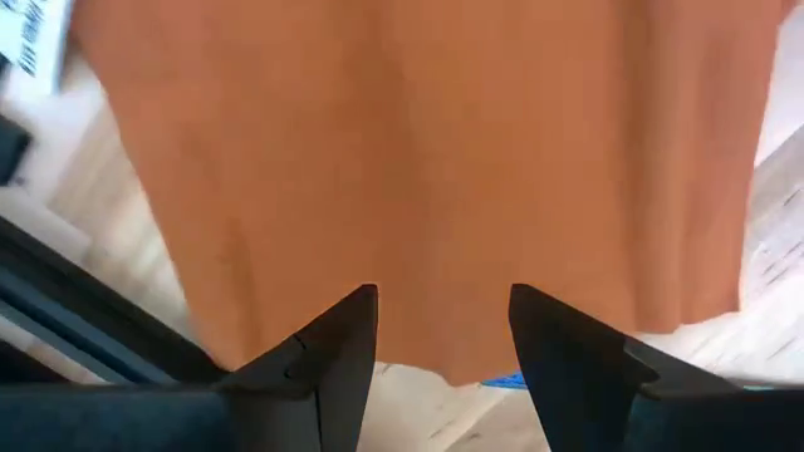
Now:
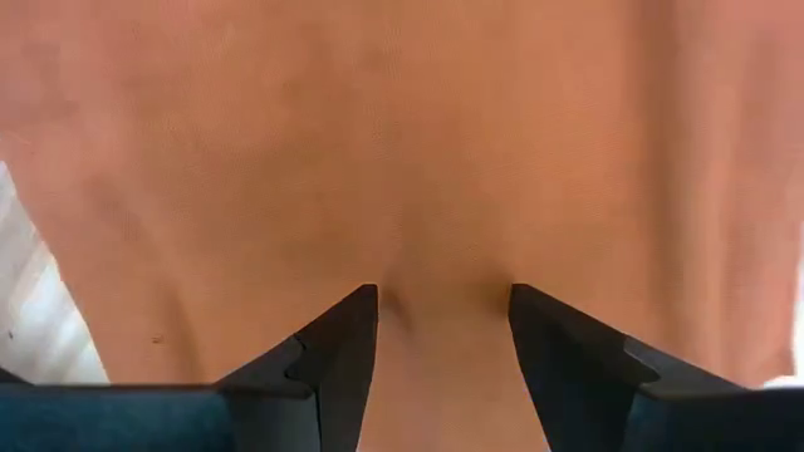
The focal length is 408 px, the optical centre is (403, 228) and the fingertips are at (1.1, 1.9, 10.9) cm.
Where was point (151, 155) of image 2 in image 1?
[233, 111]
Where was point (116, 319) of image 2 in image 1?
[190, 244]
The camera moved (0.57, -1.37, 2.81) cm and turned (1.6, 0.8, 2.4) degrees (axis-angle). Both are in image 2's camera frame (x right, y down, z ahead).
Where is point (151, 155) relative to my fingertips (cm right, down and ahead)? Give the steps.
In image 1: (233, 111)
Lens distortion: small
Without the rotation = (233, 111) rotated by (-1.6, -0.8, -2.4) degrees = (223, 130)
Disparity in x = 223 - 151 = 72 px
Pixels from centre = 223 - 403 = -180 px
Depth = (focal length · move right - pixels from centre · move ahead) / disparity = (408 · 0.57 - (-180) · 2.81) / 72 = (232.56 - (-505.8)) / 72 = 738.36 / 72 = 10.3 cm
Right of the camera = (x - centre x) · depth / focal length = (151 - 403) · 10.3 / 408 = -6.4 cm
Down from the camera = (y - centre y) · depth / focal length = (155 - 228) · 10.3 / 408 = -1.8 cm
From the fingertips = (right, down, depth) - fingertips = (-6.4, -1.8, 10.3) - (1.1, 1.9, 10.9) = (-7.5, -3.7, -0.6) cm
Between the fingers? no
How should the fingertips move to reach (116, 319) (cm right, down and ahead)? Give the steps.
In image 1: (190, 244)
Lens distortion: small
Without the rotation = (190, 244) rotated by (-1.6, -0.8, -2.4) degrees = (183, 265)
Disparity in x = 183 - 116 = 67 px
Pixels from centre = 183 - 403 = -220 px
Depth = (focal length · move right - pixels from centre · move ahead) / disparity = (408 · 0.57 - (-220) · 2.81) / 67 = (232.56 - (-618.2)) / 67 = 850.76 / 67 = 12.7 cm
Right of the camera ≈ -9.1 cm
Down from the camera ≈ 2.9 cm
From the fingertips = (right, down, depth) - fingertips = (-9.1, 2.9, 12.7) - (1.1, 1.9, 10.9) = (-10.2, 1.0, 1.8) cm
Between the fingers? no
